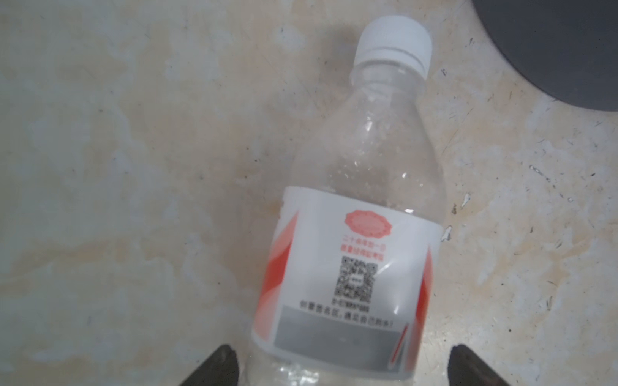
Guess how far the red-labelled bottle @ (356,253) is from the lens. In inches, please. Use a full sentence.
Measured from the camera, the red-labelled bottle @ (356,253) is 3.2 inches away.
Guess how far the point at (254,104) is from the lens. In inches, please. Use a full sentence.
Measured from the camera, the point at (254,104) is 5.3 inches away.
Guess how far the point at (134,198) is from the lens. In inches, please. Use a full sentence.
Measured from the camera, the point at (134,198) is 5.1 inches away.
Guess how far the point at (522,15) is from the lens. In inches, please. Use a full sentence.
Measured from the camera, the point at (522,15) is 5.7 inches away.
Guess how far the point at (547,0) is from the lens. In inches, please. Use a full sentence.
Measured from the camera, the point at (547,0) is 5.7 inches away.
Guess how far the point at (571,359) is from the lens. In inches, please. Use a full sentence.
Measured from the camera, the point at (571,359) is 5.6 inches away.
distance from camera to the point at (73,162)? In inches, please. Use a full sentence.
From the lens, the point at (73,162) is about 5.1 inches away.
